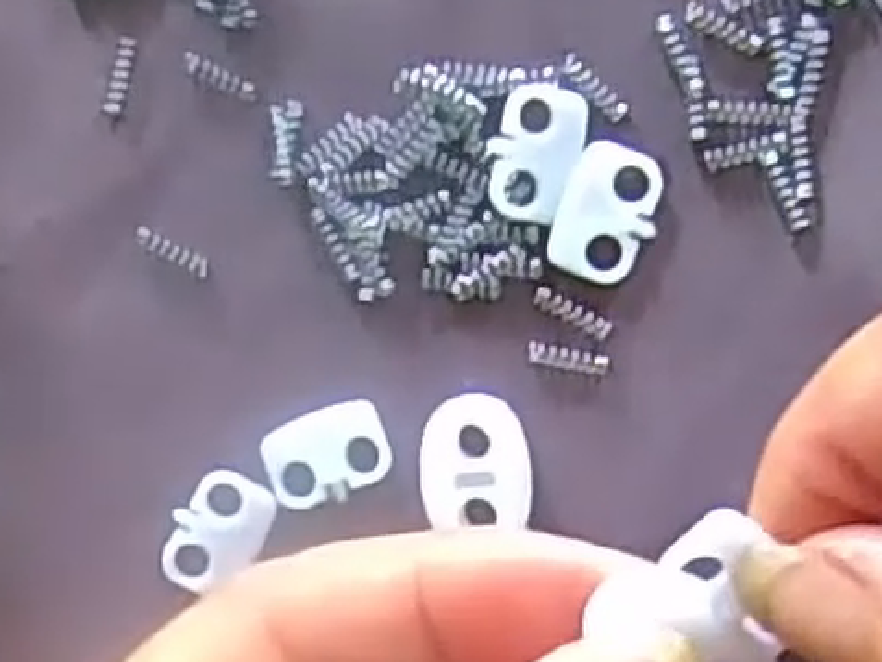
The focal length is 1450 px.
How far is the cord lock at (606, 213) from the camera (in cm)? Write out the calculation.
Opposite edges: (632, 149), (581, 279)
Physical size ≈ 1.9 cm
Apparent size = √((632 - 581)² + (279 - 149)²) = 140 px
Depth = focal length · physical size / apparent size = 1450 · 1.9 / 140 = 19.7 cm
